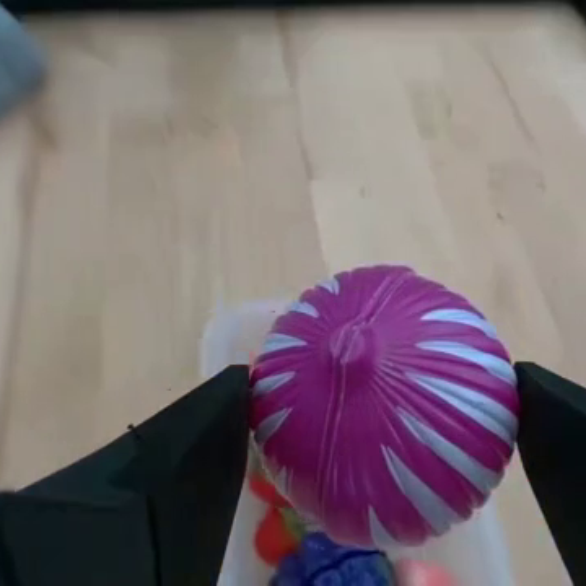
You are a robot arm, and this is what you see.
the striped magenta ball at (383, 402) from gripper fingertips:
2.1 cm
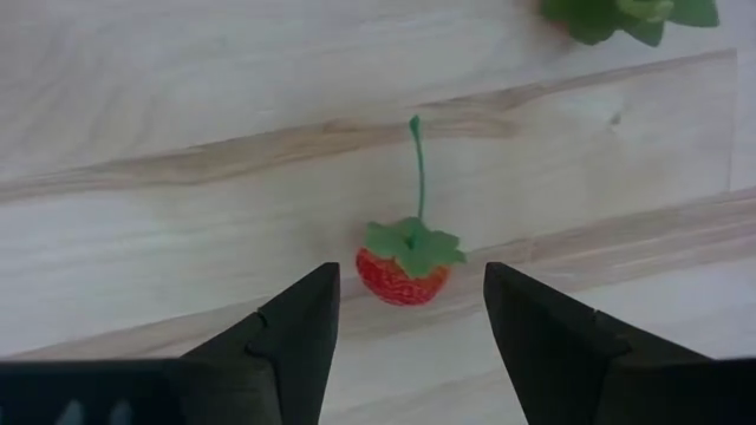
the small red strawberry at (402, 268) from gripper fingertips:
0.8 cm
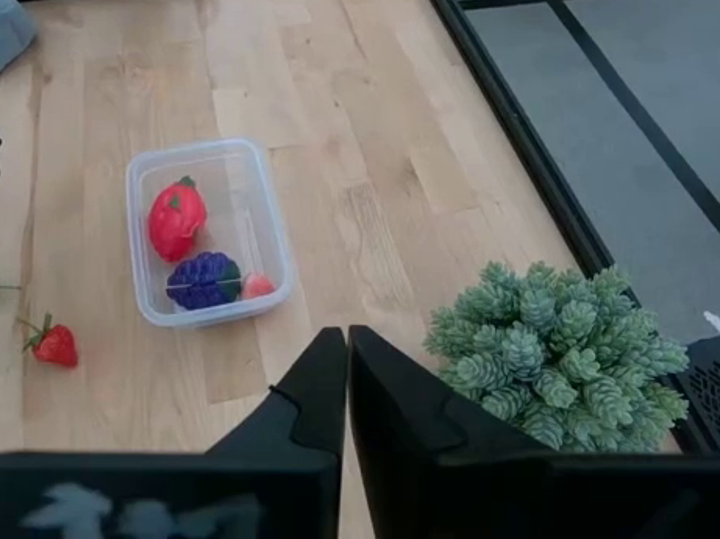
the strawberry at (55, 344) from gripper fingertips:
34.5 cm
